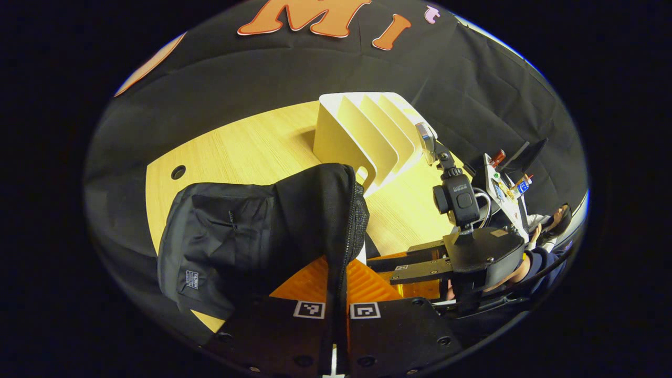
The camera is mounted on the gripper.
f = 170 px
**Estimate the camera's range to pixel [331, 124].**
Approx. 13.7 inches

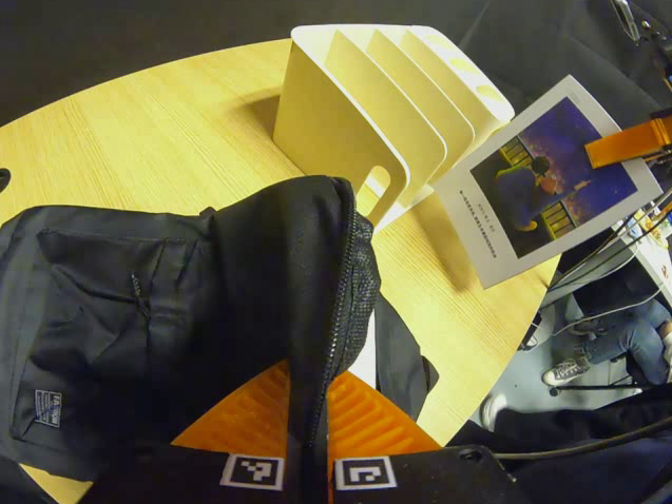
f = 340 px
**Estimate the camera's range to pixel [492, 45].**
Approx. 34.3 inches

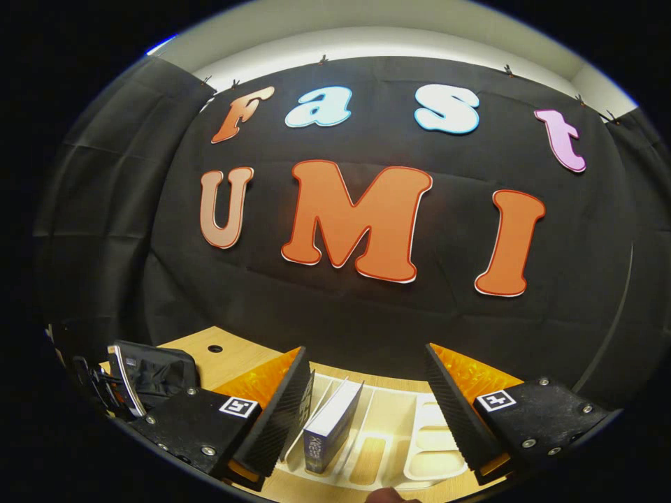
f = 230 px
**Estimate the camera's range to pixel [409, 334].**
Approx. 20.2 inches

